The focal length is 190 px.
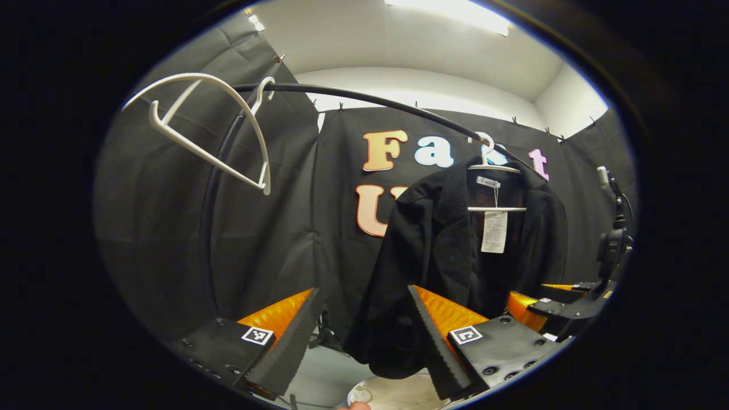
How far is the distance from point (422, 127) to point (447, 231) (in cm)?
96.9

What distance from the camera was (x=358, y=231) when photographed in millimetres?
1011

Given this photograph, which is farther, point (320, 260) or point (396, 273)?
point (320, 260)

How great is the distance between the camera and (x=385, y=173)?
102.1 cm

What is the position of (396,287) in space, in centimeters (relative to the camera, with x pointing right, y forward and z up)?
(6.3, 31.6, -17.5)

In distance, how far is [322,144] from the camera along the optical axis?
1150 millimetres

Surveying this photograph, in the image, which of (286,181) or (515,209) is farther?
(286,181)

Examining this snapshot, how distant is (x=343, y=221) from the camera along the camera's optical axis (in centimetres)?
106.2

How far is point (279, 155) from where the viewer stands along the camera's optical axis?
2.640ft

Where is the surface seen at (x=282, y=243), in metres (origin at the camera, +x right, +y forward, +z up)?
(-0.426, 0.862, -0.213)

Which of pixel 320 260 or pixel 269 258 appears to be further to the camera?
pixel 320 260

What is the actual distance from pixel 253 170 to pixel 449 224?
719 mm

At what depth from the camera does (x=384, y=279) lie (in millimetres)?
332

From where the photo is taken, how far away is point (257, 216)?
0.691 meters

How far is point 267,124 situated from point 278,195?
397 millimetres

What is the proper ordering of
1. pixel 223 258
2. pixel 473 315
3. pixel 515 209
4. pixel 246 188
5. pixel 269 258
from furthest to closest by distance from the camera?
pixel 269 258
pixel 246 188
pixel 223 258
pixel 515 209
pixel 473 315

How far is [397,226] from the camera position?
355 millimetres

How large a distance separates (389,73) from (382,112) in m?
0.988

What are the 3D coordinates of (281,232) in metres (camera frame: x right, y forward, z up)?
(-0.428, 0.861, -0.148)

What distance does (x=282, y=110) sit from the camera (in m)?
0.754

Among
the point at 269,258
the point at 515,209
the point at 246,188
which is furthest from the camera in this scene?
the point at 269,258

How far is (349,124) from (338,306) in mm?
1357

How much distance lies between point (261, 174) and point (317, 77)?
6.674 feet
